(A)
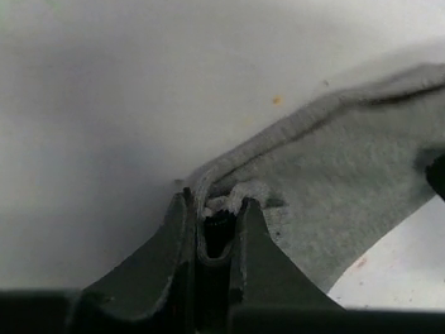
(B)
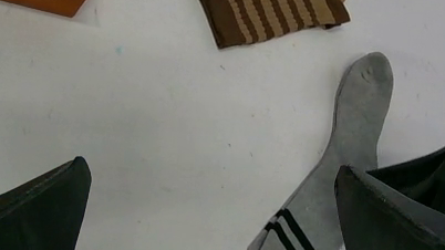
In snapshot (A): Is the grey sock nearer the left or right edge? right
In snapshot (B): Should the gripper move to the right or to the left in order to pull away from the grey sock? left
